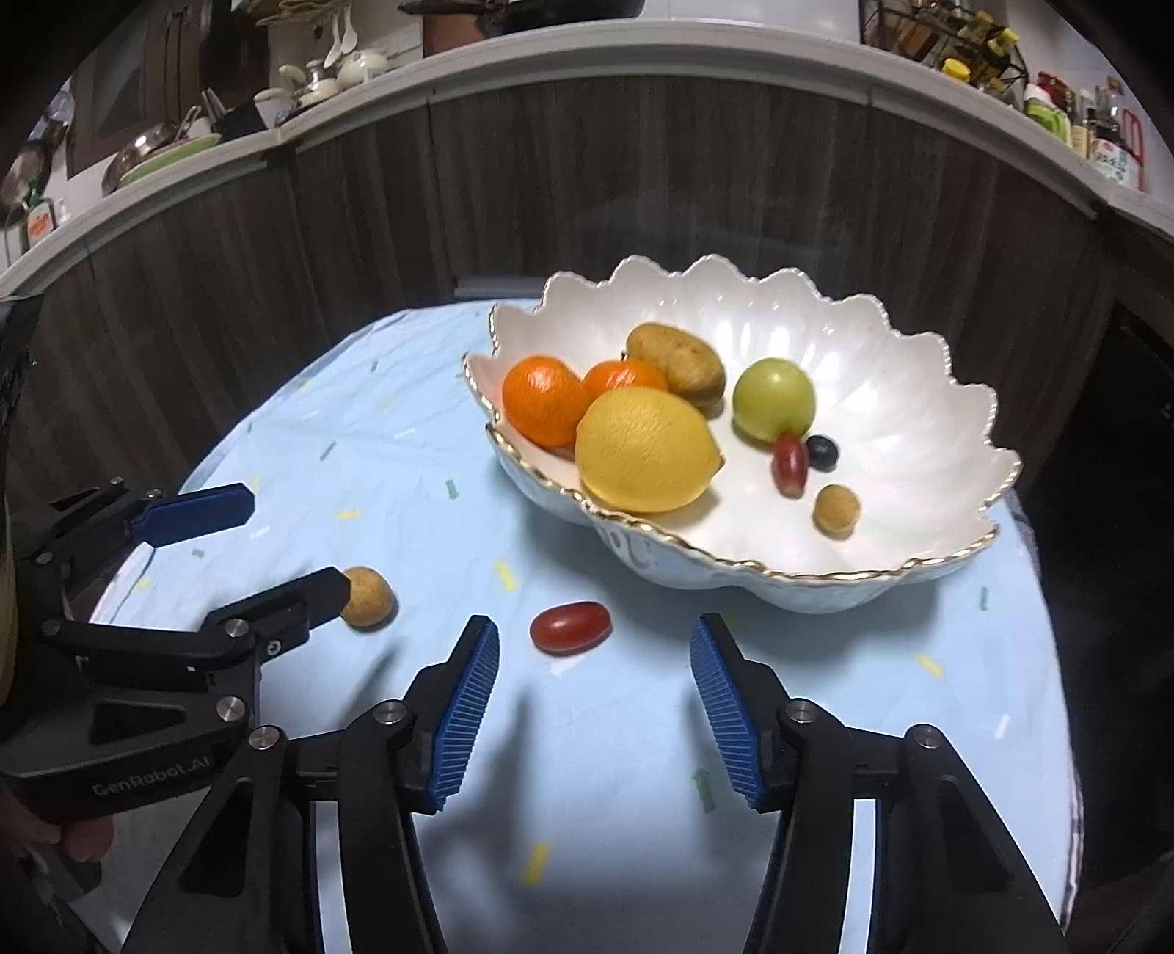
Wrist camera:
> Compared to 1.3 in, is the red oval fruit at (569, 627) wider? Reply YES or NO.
NO
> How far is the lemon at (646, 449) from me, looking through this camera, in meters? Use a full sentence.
The lemon at (646, 449) appears at a camera distance of 0.175 m.
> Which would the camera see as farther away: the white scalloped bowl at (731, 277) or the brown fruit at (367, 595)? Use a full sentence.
Between the white scalloped bowl at (731, 277) and the brown fruit at (367, 595), the one lying at greater depth is the white scalloped bowl.
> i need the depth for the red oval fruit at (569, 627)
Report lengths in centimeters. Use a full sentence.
The red oval fruit at (569, 627) appears at a camera distance of 16.2 cm.
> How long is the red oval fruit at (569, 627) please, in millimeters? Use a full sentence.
Measured along its longest side, the red oval fruit at (569, 627) is about 31 mm.
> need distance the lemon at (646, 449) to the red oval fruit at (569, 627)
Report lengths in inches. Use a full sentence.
The actual distance between the lemon at (646, 449) and the red oval fruit at (569, 627) is close to 2.9 in.
